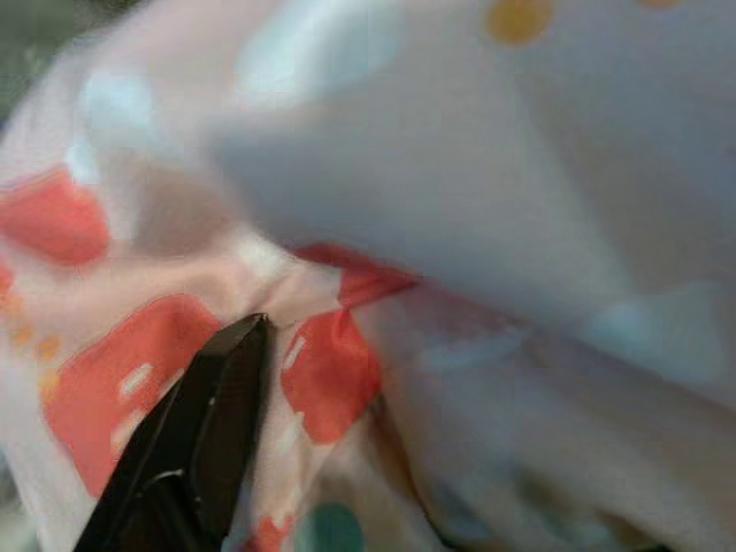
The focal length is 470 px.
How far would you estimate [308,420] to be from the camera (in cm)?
9.5

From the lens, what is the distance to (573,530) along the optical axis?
0.232ft

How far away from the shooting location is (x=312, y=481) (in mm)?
92

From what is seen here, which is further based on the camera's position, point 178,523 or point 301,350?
point 301,350

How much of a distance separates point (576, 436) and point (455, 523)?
2.7 centimetres

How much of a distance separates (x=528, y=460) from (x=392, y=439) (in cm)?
2.7

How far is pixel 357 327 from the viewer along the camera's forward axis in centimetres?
9.8

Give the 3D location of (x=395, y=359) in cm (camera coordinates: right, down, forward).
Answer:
(0.5, 1.7, 9.2)

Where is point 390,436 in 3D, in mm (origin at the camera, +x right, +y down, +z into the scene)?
(4, 32, 91)

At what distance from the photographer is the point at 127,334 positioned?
111 mm

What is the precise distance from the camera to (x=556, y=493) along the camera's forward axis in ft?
0.23

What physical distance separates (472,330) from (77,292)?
9.7 cm

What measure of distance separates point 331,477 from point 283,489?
0.01m

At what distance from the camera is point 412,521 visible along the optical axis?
0.08 metres

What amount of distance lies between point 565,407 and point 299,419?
0.05 metres

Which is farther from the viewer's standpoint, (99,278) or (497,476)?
(99,278)

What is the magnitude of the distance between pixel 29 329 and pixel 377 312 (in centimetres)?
9.2

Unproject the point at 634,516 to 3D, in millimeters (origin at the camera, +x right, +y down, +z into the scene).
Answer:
(38, 35, 66)

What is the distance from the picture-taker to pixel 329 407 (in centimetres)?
9.5

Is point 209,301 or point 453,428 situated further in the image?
point 209,301

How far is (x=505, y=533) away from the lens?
0.07 metres
